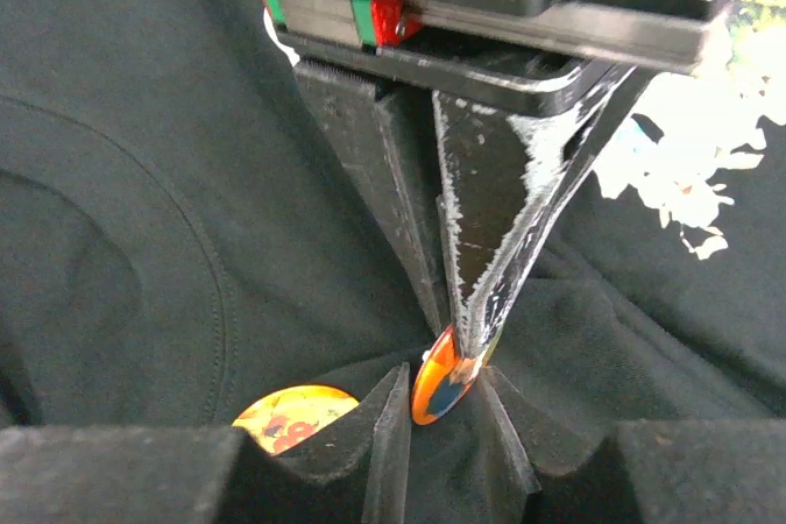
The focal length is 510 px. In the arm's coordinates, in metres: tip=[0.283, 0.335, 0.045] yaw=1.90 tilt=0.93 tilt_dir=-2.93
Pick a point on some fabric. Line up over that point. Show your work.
Fabric: pixel (181, 296)
Going straight down, the gripper lands at: (444, 375)
Error right in the picture ≈ -0.082 m
Error up in the picture ≈ 0.025 m
Picture right, in the arm's axes = (cos(yaw), sin(yaw)) = (cos(1.90), sin(1.90)) = (-0.323, 0.946)
Picture up, in the arm's axes = (-sin(yaw), cos(yaw)) = (-0.946, -0.323)
Move = error right · picture right + error up · picture up = -0.082 · (-0.323, 0.946) + 0.025 · (-0.946, -0.323) = (0.003, -0.086) m
New position = tip + move = (0.283, 0.335) + (0.003, -0.086) = (0.286, 0.249) m
Distance to move = √(0.003² + (-0.086)²) = 0.086 m
Lined up to begin with (within 0.02 m)? 0.086 ≥ 0.02, so no
